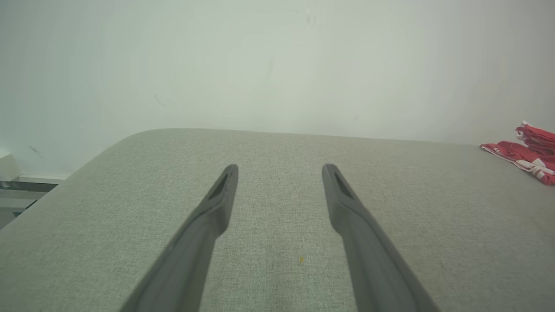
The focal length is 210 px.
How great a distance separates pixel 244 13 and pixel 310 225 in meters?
0.528

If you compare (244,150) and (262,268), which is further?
(244,150)

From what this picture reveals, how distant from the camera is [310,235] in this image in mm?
232

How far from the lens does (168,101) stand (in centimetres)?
60.3

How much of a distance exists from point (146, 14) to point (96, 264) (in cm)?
58.2

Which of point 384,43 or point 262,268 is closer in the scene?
point 262,268

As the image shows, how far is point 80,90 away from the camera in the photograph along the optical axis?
58.0cm

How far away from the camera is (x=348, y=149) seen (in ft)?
1.362

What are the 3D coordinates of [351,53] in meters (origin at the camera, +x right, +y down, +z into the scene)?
(0.196, -0.300, 0.556)

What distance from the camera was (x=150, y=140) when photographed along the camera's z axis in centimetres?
42.0

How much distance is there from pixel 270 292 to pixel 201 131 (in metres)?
0.389

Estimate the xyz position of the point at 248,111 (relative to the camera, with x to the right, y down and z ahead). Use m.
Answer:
(-0.089, -0.159, 0.625)

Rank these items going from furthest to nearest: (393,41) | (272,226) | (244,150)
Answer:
(393,41) > (244,150) > (272,226)

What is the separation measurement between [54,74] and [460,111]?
121.5 centimetres

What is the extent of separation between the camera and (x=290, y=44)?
54.2cm

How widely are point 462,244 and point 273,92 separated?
0.524 metres

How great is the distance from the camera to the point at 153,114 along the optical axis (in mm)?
620

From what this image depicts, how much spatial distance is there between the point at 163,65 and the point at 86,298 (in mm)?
566

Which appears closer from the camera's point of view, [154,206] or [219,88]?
[154,206]

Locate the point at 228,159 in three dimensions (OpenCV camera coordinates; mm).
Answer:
(-83, -10, 353)

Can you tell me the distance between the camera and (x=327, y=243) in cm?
22.6

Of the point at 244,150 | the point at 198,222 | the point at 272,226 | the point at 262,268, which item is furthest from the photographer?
the point at 244,150

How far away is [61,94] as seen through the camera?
22.93 inches
